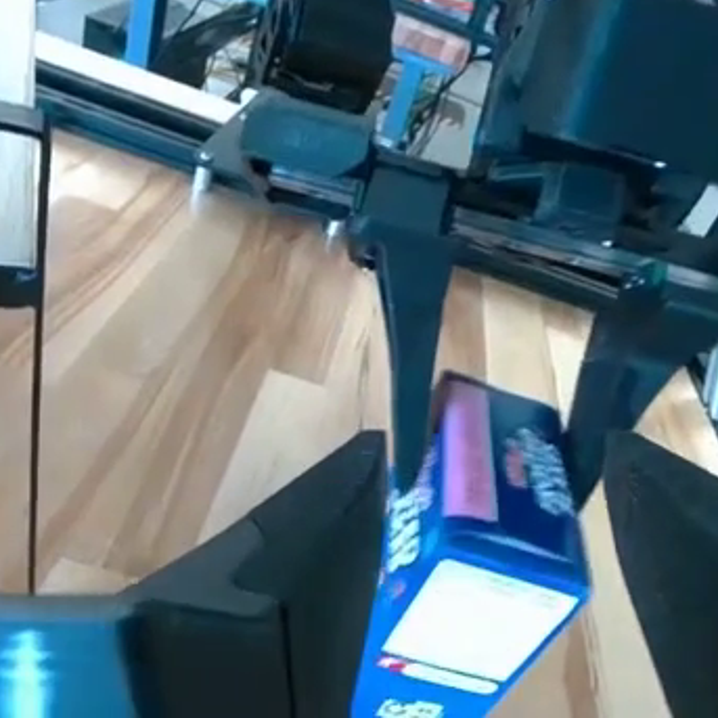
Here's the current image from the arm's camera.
- Q: how far are the fingertips from the box near 484,574?
a) 19.0cm
b) 7.5cm
c) 30.4cm
d) 11.9cm
- b) 7.5cm
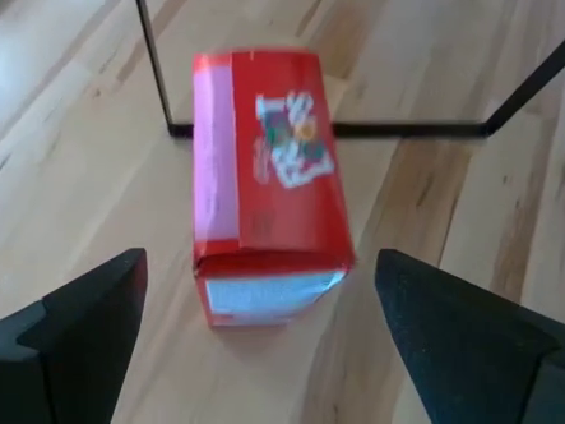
- Q: how far are the fingertips from the box near 273,250, in cm?
- 0.9cm
